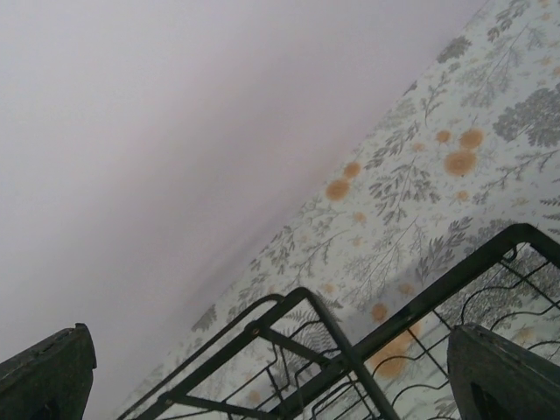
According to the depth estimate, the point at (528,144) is fifty centimetres from the camera.
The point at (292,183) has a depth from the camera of sixty centimetres.
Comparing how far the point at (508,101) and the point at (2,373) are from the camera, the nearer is the point at (2,373).
